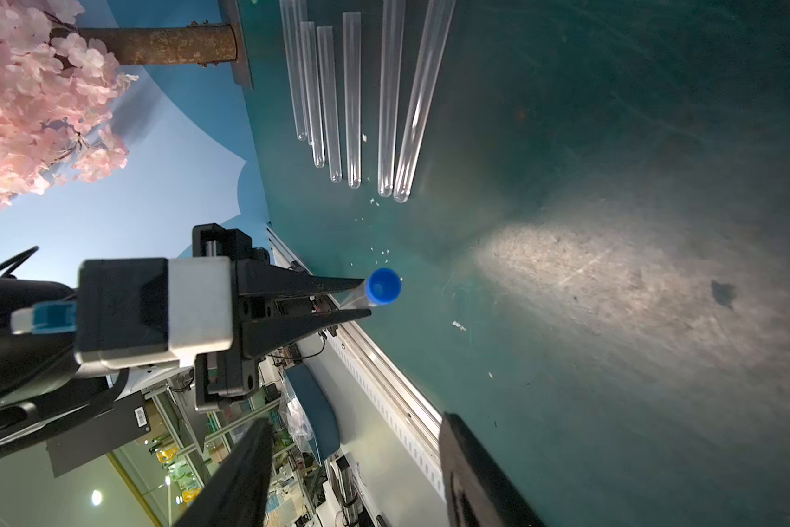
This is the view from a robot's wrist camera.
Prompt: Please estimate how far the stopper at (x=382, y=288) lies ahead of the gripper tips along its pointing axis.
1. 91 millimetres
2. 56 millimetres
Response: 1.

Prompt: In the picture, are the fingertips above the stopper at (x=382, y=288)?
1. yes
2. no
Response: 2.

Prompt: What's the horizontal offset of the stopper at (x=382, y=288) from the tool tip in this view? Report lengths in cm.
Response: Right: 1.8 centimetres

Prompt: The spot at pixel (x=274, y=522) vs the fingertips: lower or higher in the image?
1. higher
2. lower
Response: 2.

